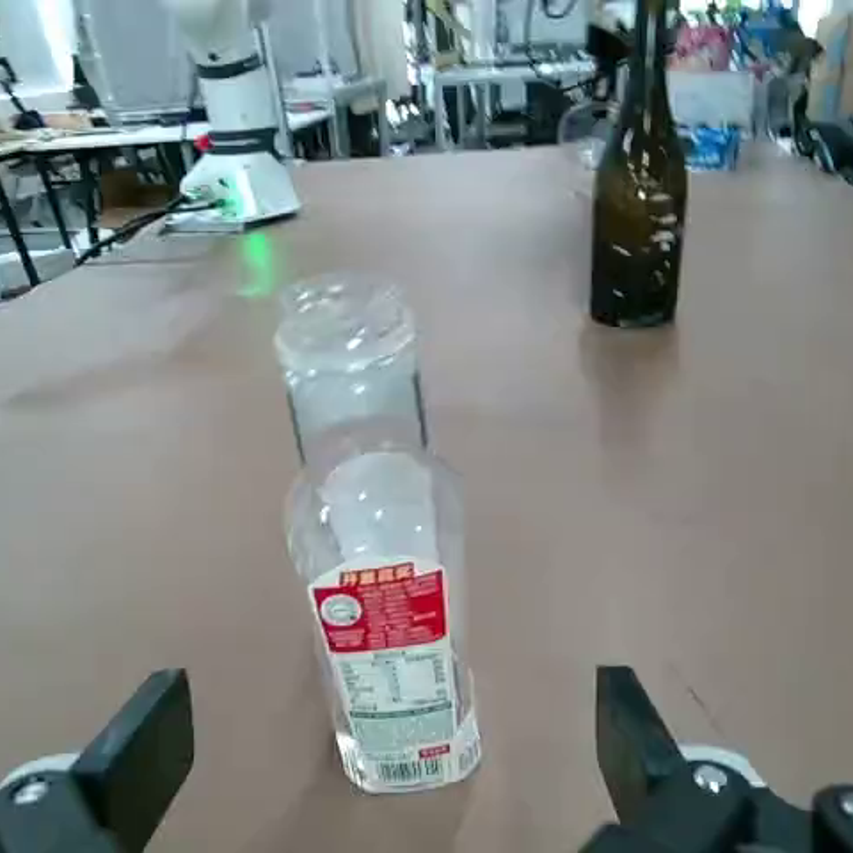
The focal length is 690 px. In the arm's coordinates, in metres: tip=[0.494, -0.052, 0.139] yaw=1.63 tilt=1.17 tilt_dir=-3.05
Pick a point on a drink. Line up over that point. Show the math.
Drink: at (379, 551)
Spot straight below the gripper: below the image
Error right in the image ≈ -0.011 m
Error up in the image ≈ 0.061 m
Image right, in the arm's axes = (cos(yaw), sin(yaw)) = (cos(1.63), sin(1.63)) = (-0.059, 0.998)
Image up, in the arm's axes = (-sin(yaw), cos(yaw)) = (-0.998, -0.059)
Move = error right · image right + error up · image up = -0.011 · (-0.059, 0.998) + 0.061 · (-0.998, -0.059) = (-0.060, -0.015) m
Target = tip + move = (0.494, -0.052) + (-0.060, -0.015) = (0.434, -0.067) m
Distance to move = √((-0.060)² + (-0.015)²) = 0.062 m
Lined up before moving (within 0.02 m)? 0.062 ≥ 0.02, so no
